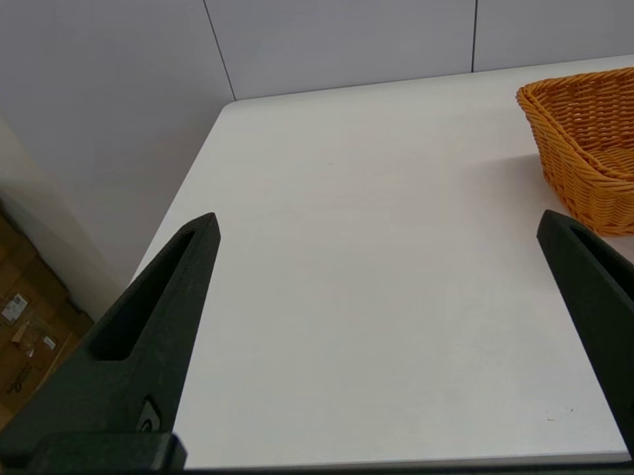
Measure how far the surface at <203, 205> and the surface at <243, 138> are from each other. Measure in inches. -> 5.8 inches
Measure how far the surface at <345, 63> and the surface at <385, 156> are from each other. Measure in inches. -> 8.4 inches
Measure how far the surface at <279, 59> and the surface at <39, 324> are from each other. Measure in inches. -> 29.9 inches
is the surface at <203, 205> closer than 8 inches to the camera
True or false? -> False
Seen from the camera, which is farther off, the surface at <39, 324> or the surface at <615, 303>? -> The surface at <39, 324>
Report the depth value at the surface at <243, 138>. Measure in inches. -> 23.7 inches
